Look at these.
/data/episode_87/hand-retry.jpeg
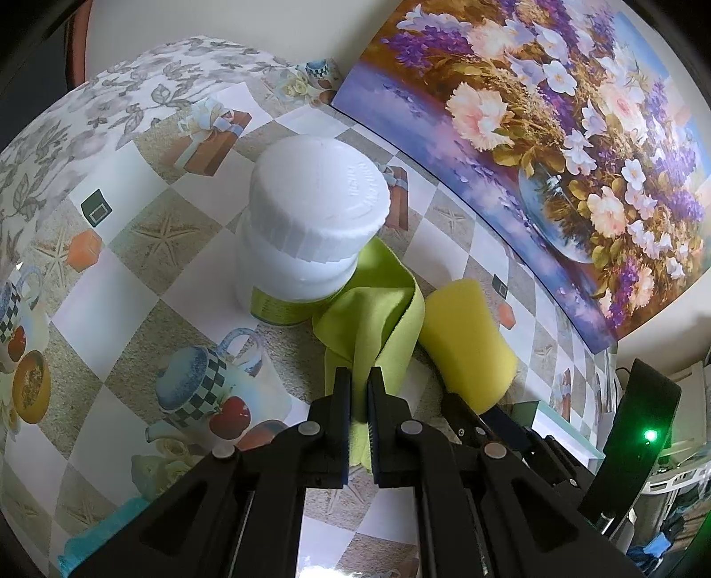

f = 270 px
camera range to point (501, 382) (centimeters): 17.3
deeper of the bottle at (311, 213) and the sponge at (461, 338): sponge
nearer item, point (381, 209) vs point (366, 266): point (381, 209)
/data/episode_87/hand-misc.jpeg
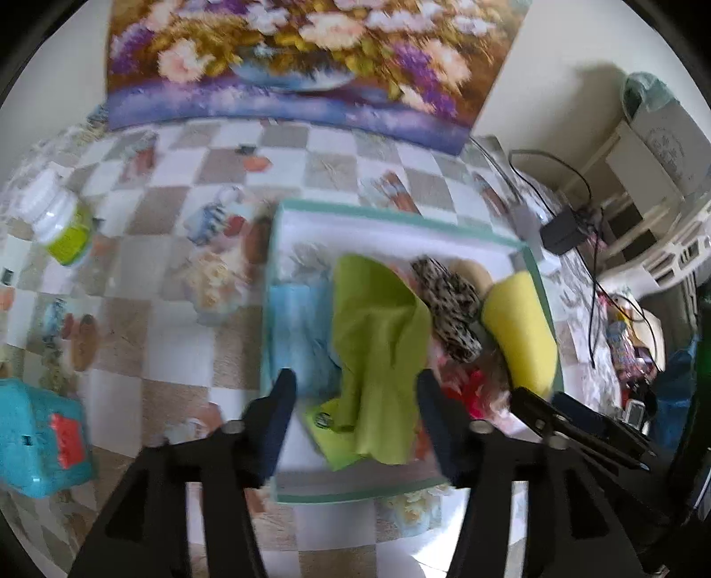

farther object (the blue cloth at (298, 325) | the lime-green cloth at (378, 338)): blue cloth
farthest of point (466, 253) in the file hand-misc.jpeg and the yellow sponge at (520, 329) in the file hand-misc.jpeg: point (466, 253) in the file hand-misc.jpeg
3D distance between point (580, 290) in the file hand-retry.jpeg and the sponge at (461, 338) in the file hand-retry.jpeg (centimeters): 29.0
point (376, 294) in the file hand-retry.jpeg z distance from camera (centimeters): 12.6
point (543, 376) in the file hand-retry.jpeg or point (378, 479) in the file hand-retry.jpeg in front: point (378, 479) in the file hand-retry.jpeg
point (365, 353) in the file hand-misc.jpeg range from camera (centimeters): 15.7
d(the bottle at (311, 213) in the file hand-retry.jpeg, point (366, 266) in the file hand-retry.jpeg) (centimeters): 6.8
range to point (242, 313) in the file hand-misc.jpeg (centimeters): 20.4
